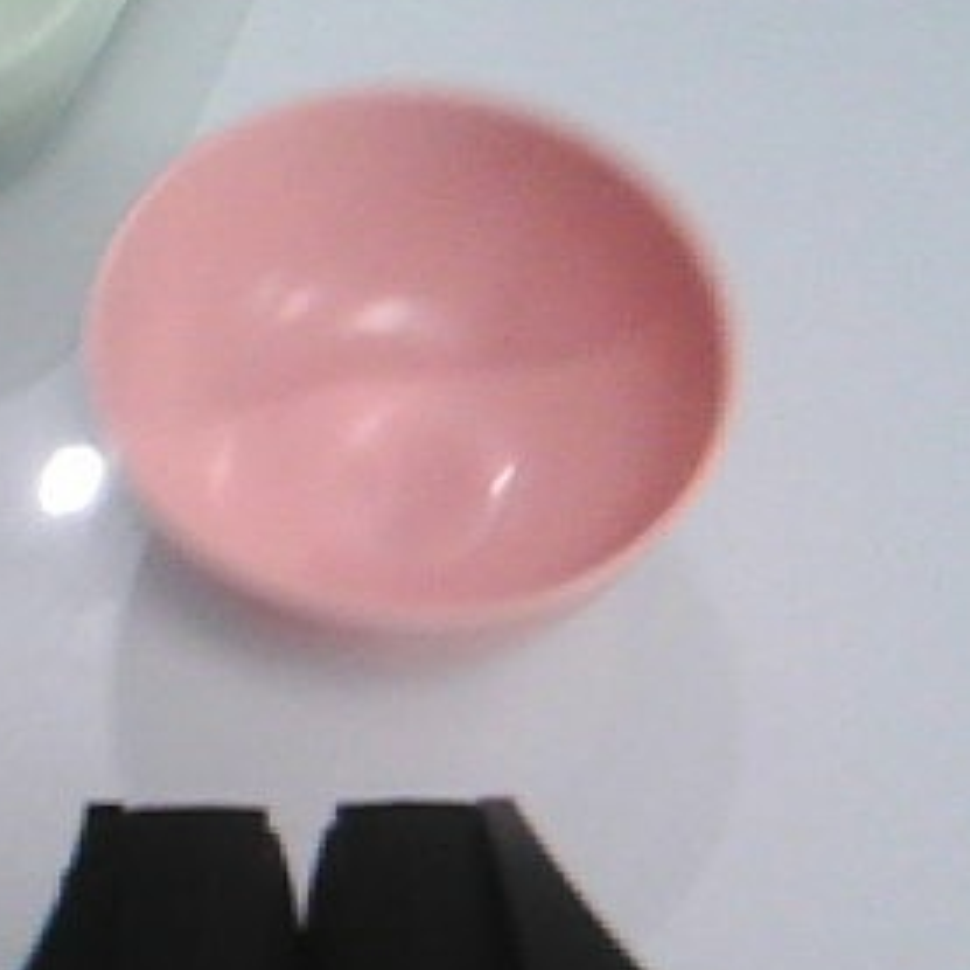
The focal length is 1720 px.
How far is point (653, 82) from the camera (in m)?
0.489
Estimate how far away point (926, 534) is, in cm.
40.5
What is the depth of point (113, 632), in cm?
38.4
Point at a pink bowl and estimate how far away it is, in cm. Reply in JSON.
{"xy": [407, 348], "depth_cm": 41.1}
